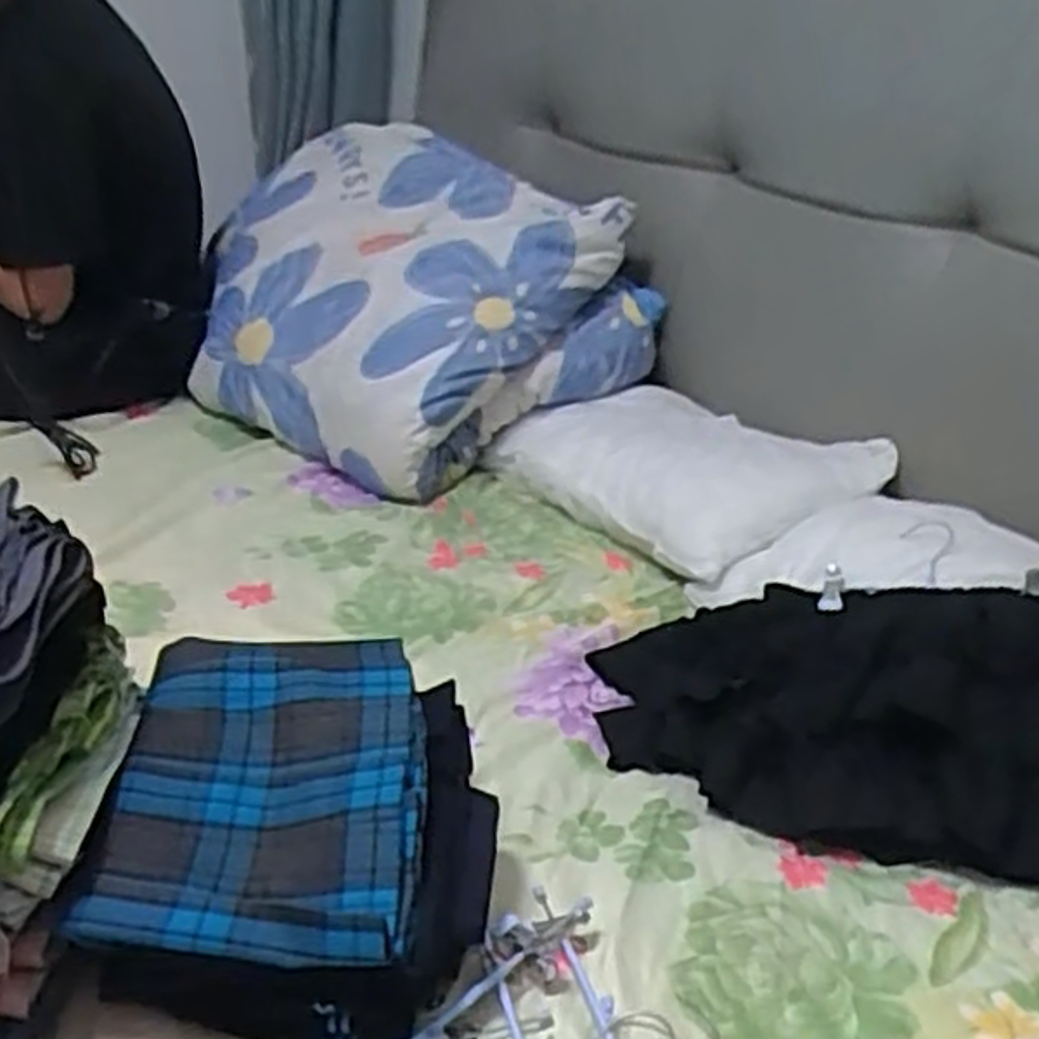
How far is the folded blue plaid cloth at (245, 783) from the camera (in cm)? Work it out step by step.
Endpoints: (75, 872), (417, 872)
Physical size ≈ 22.6 cm
Size in pixels = 417 - 75 = 342 px
Focal length ≈ 1120 px
Depth = focal length · physical size / size in pixels = 1120 · 22.6 / 342 = 74.0 cm
